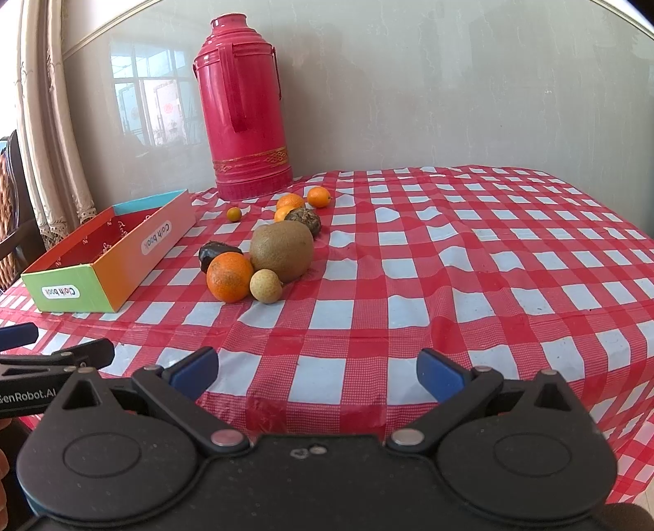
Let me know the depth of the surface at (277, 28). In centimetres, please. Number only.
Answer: 49.7
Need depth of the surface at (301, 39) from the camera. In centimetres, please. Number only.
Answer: 50.9
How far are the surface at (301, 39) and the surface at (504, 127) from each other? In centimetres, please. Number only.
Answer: 47.5
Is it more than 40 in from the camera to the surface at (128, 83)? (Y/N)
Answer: N
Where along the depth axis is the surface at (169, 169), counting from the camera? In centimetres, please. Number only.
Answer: 66.2
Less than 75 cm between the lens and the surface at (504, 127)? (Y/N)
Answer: Y
